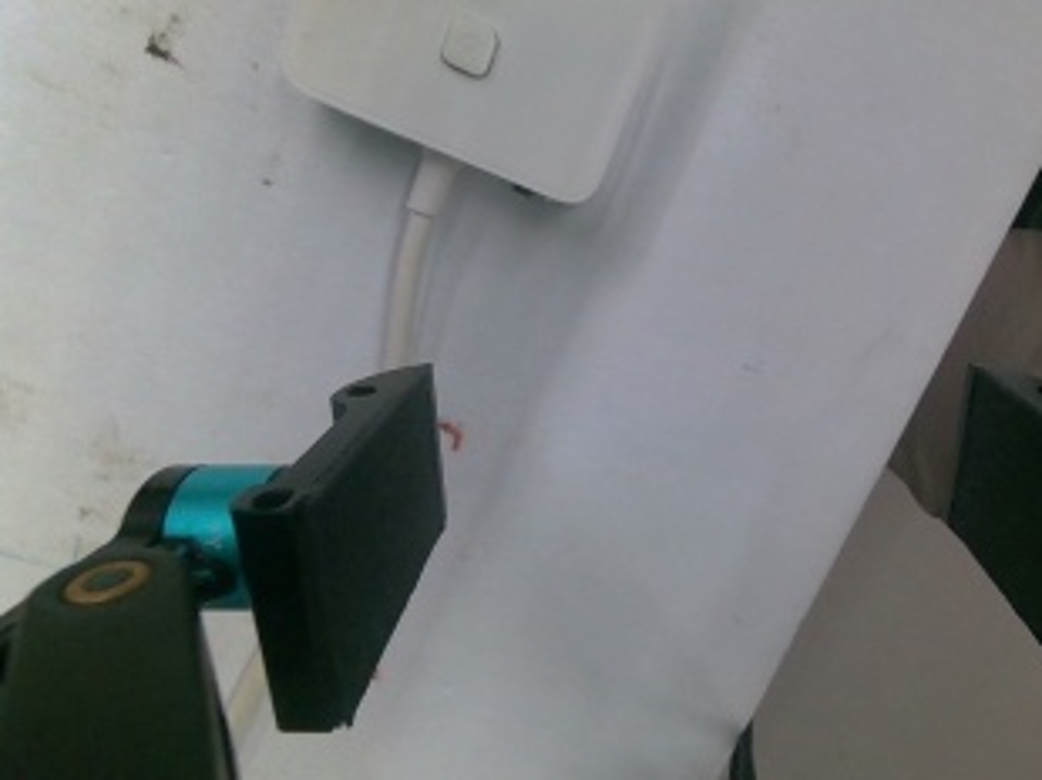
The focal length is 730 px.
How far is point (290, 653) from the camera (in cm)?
7.5
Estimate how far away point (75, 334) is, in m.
0.217
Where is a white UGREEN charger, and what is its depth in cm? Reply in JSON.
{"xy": [499, 79], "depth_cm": 18.4}
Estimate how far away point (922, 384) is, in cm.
24.9
